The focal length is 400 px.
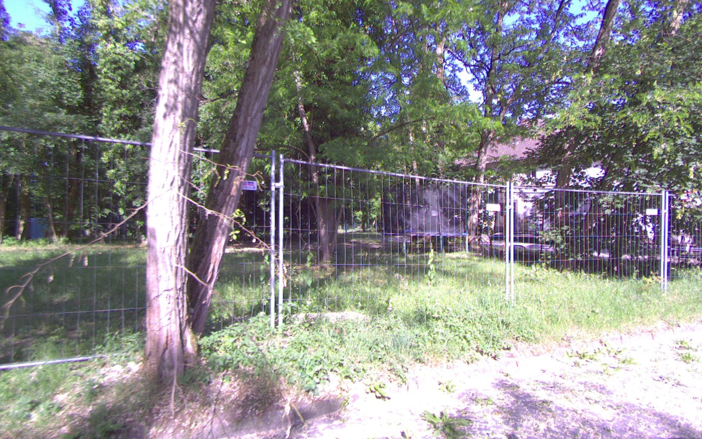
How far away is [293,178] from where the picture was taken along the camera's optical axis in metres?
11.1

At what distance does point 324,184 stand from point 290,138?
181cm

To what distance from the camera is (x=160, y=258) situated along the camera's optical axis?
278cm

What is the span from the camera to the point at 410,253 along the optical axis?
46.8 feet

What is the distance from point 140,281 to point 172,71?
6.36 meters

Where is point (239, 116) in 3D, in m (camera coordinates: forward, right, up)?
(3.47, -0.97, 0.86)

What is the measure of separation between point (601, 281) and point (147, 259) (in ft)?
25.9

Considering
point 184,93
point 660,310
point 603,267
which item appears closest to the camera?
point 184,93

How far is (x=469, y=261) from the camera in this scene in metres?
11.3

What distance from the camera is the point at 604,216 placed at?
11.9 metres

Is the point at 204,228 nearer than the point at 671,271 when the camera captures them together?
Yes

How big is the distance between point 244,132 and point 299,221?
79.2ft

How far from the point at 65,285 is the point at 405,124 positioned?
7745 millimetres

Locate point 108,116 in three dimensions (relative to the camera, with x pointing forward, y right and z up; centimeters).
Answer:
(1915, -1181, 482)

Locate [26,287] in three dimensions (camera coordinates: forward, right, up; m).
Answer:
(6.55, -5.42, -1.10)

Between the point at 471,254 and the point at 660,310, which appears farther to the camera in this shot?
the point at 471,254

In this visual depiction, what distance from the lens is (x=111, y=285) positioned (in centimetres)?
665

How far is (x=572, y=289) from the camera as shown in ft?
22.4

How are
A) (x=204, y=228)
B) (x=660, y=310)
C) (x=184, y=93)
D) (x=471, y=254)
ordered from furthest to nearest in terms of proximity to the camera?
(x=471, y=254) > (x=660, y=310) > (x=204, y=228) > (x=184, y=93)

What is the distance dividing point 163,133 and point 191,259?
1.14 meters

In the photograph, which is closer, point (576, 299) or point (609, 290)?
point (576, 299)

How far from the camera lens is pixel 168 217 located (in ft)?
9.06

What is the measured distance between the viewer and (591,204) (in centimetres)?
1024
